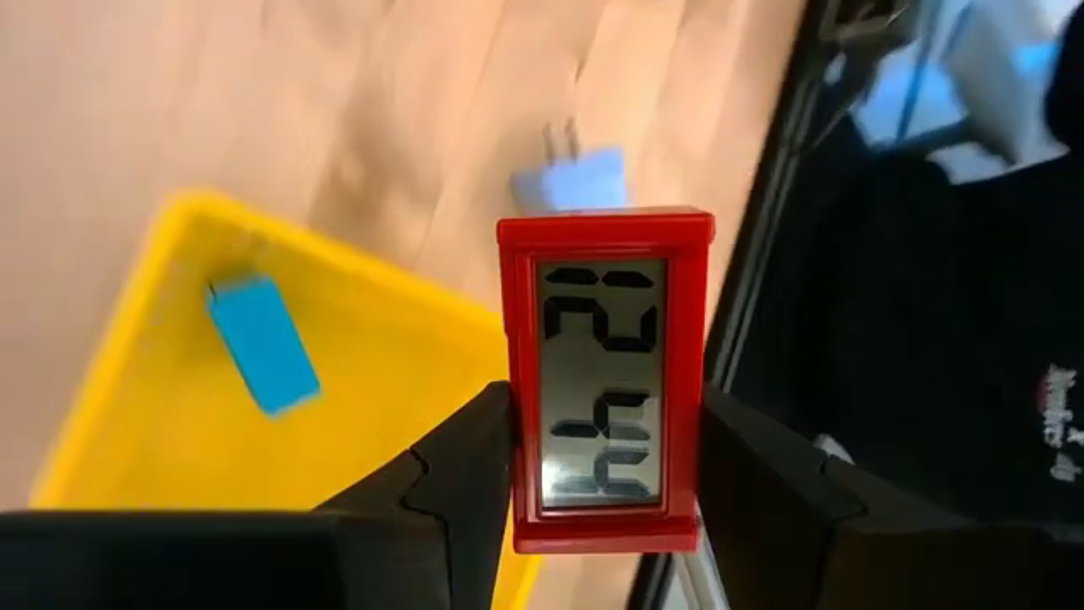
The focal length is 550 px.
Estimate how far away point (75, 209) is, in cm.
16.9
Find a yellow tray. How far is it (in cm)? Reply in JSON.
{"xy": [117, 399], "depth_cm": 18.0}
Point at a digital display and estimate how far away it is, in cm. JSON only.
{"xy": [603, 382], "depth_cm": 9.2}
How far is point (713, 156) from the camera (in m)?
0.326
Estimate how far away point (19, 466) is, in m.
0.169
